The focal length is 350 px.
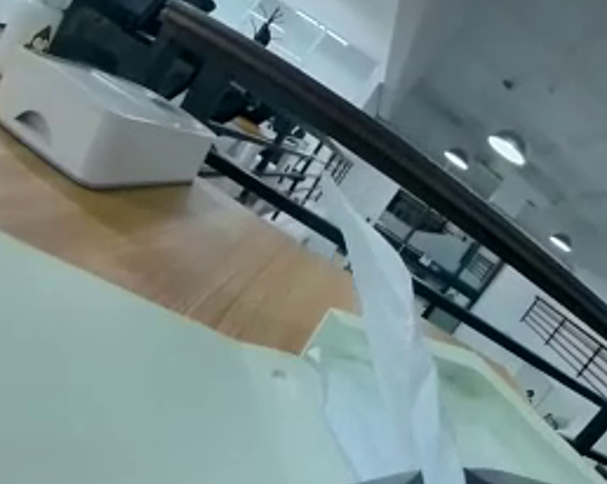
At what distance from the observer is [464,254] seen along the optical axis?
278.63 inches

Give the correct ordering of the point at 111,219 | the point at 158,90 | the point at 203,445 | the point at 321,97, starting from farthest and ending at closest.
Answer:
the point at 158,90 → the point at 321,97 → the point at 111,219 → the point at 203,445

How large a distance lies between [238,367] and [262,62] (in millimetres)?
639

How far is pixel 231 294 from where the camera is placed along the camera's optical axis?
0.351m

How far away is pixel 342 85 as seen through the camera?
15.882ft

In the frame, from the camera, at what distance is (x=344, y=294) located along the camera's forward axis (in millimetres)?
528

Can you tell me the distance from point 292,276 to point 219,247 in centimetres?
10.4

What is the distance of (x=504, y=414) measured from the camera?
29.3 cm

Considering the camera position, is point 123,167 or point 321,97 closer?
point 123,167

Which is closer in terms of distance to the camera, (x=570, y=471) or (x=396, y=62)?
(x=570, y=471)

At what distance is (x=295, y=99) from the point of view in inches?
28.30

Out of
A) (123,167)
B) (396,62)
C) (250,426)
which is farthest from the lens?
(396,62)

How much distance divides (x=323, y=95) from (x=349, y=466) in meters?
0.664

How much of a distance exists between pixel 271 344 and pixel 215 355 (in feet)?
0.225

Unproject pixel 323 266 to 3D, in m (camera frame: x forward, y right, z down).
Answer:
(0.605, 0.032, 0.041)

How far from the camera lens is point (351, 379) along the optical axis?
10.72 inches

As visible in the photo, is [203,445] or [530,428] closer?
[203,445]

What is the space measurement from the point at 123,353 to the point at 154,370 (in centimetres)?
2.0

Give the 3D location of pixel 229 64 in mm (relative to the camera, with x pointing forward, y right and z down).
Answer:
(726, -160, -352)

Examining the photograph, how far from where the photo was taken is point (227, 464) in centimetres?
17.1

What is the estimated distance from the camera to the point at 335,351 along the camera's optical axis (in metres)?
0.289

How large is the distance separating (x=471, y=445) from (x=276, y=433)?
20.6 cm

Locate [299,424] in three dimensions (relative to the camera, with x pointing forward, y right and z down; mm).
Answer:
(223, -8, 119)
